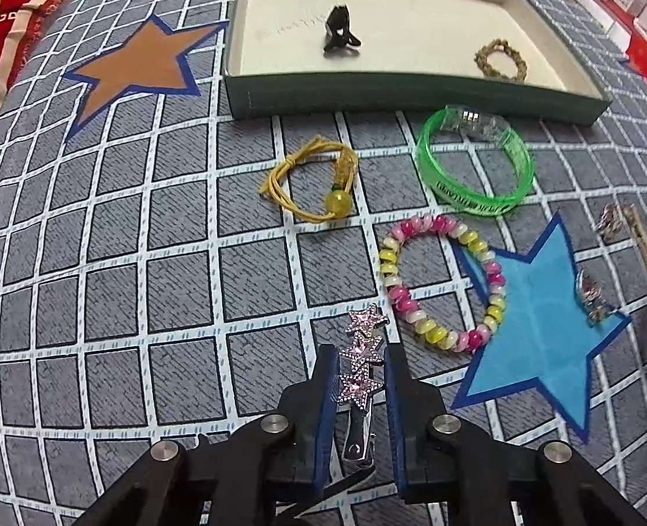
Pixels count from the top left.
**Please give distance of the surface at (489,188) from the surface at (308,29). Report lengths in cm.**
Close to 18.4 cm.

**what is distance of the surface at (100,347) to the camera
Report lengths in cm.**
It's roughly 14.9 cm from the lens.

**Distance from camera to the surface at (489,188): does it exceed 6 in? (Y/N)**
Y

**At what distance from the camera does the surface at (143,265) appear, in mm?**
Maybe 166 mm.

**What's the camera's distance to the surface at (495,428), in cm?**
Looks like 14.2 cm.

